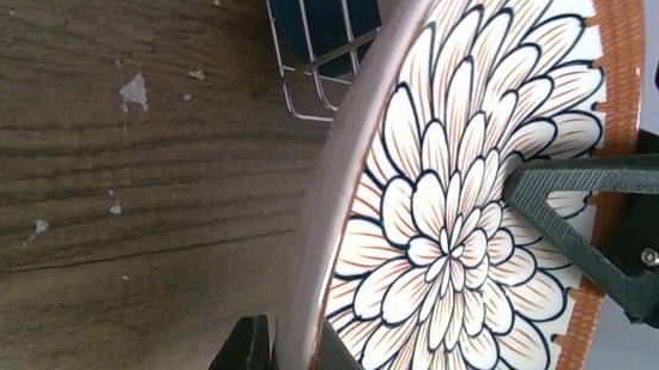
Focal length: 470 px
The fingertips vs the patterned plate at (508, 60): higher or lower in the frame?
Lower.

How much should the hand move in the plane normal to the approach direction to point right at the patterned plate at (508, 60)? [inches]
2.9 inches right, 1.6 inches up.

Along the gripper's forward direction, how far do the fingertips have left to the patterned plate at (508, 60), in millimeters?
Approximately 81 millimeters.

